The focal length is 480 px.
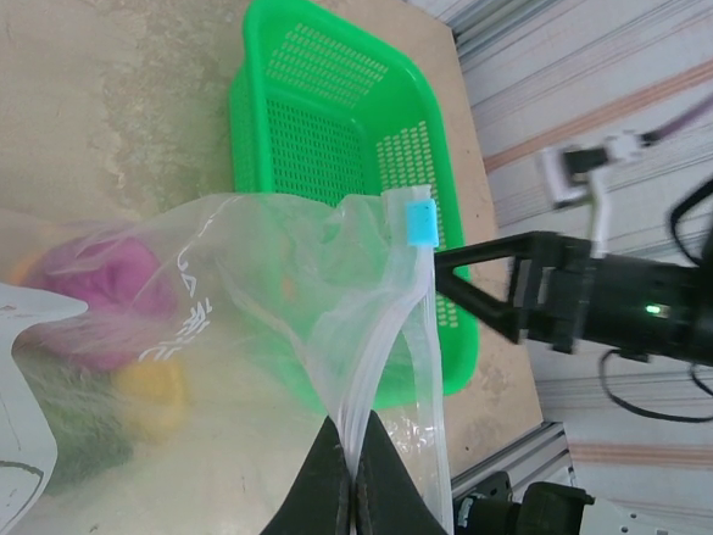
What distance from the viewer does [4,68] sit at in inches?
13.30

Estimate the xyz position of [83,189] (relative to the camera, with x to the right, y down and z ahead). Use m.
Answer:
(-0.210, -0.060, 0.358)

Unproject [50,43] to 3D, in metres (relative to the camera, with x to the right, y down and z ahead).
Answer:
(-0.242, -0.177, 0.365)

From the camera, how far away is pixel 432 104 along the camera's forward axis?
1.844 feet

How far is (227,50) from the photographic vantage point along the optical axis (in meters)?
0.489

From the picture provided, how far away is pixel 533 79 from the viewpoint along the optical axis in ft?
2.731

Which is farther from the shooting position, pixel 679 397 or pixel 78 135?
pixel 679 397

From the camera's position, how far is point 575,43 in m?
0.781

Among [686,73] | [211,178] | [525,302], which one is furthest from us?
[686,73]

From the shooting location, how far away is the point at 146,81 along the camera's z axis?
0.416 metres

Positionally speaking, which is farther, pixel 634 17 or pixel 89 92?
pixel 634 17

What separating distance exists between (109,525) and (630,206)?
0.770m

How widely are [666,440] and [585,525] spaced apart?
1.060 ft

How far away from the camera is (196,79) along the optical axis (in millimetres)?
454

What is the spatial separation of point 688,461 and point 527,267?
631mm

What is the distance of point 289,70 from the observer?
0.497 metres

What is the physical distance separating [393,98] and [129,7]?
11.48 inches

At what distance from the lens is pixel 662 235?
710 millimetres

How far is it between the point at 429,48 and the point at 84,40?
56.7cm

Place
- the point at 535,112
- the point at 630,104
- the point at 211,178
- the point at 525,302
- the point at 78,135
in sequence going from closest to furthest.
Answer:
1. the point at 525,302
2. the point at 78,135
3. the point at 211,178
4. the point at 630,104
5. the point at 535,112

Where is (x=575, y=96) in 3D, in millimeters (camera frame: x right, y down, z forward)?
(360, -280, 784)

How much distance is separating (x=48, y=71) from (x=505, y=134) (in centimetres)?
72.8

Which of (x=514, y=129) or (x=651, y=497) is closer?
(x=651, y=497)
